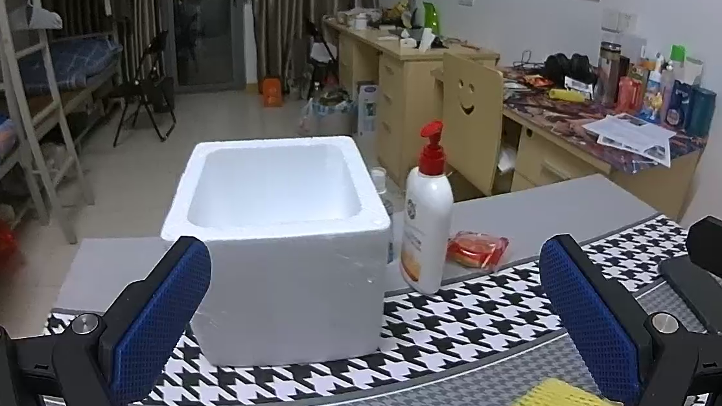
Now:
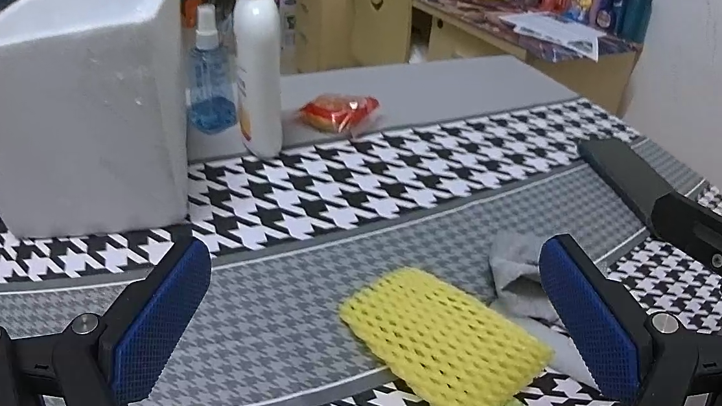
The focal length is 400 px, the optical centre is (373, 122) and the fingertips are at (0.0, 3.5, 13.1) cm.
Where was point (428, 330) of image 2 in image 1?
out of view
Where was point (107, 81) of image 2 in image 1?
[348, 268]
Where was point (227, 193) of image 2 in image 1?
[404, 326]
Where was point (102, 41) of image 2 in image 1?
[349, 242]
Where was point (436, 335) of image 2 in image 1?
out of view
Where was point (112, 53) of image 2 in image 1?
[357, 250]
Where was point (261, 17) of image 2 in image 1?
[438, 192]
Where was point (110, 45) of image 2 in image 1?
[356, 245]
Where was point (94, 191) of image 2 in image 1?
[304, 330]
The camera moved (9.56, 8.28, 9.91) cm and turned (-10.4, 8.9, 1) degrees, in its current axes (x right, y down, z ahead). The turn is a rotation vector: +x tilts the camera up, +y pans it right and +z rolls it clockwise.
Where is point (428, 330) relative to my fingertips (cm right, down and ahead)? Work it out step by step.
Same point in image 1: out of view, so can't triangulate
Depth: about 19.2 cm
Right of the camera: about 3.0 cm
Down from the camera: about 11.2 cm
Offset = (right, down, depth) - fingertips = (3.0, 11.2, 19.2) - (0.0, 3.5, 13.1) = (3.0, 7.7, 6.1) cm
Would closing now pinch that exact spot? no
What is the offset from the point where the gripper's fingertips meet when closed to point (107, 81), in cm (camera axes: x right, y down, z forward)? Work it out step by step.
Same point in image 1: (348, 268)
Lens distortion: too large to triangulate
Depth: about 20.1 cm
Right of the camera: about -16.0 cm
Down from the camera: about -2.5 cm
Offset = (right, down, depth) - fingertips = (-16.0, -2.5, 20.1) - (0.0, 3.5, 13.1) = (-16.0, -6.0, 7.0) cm
Would closing now pinch that exact spot? no
